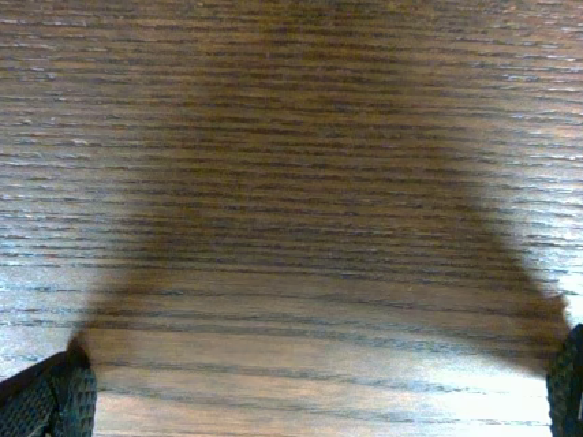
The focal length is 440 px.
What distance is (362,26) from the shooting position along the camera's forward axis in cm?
7.2

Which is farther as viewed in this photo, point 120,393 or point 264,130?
point 120,393

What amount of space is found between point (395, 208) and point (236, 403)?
5.8cm

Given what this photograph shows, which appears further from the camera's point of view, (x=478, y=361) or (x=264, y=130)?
(x=478, y=361)

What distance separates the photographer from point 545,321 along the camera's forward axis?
0.095m

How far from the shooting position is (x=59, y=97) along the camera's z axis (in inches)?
2.98

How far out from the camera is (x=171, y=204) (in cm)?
8.3

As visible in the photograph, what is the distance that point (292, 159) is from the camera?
8.0 cm

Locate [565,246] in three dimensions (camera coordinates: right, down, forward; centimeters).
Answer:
(5.5, 0.6, 8.8)

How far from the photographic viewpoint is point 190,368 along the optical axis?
98mm

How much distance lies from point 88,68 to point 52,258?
0.038 m

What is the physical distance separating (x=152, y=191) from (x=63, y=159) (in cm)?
1.6

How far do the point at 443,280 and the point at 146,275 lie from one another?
2.37 inches

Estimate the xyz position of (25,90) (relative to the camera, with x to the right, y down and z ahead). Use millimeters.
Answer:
(-45, -22, 75)

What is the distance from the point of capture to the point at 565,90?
0.076 m

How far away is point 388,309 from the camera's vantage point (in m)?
0.093

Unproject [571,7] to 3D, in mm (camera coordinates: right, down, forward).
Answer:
(46, -35, 71)

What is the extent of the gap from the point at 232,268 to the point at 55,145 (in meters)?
0.039

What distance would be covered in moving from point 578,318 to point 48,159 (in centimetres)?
11.2

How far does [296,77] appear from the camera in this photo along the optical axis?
7.5 centimetres
